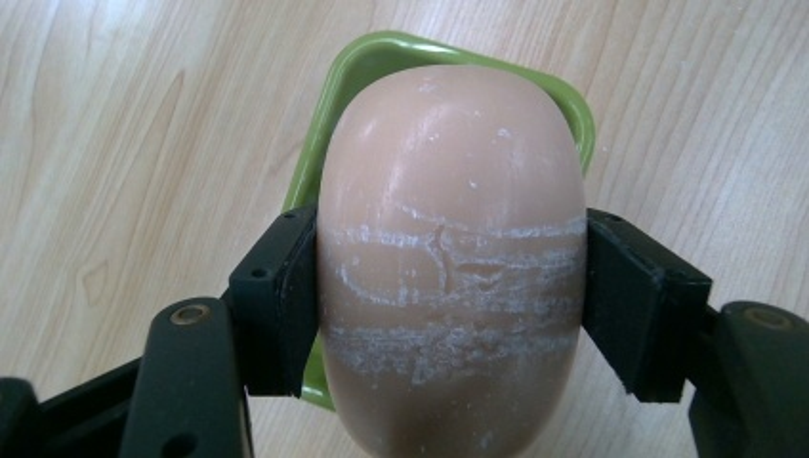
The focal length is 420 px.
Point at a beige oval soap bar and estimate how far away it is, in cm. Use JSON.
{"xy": [451, 216], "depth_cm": 6.6}
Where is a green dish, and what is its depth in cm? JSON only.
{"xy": [382, 52], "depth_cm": 13.6}
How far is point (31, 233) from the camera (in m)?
0.18
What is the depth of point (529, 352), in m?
0.07
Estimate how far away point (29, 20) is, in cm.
18.3
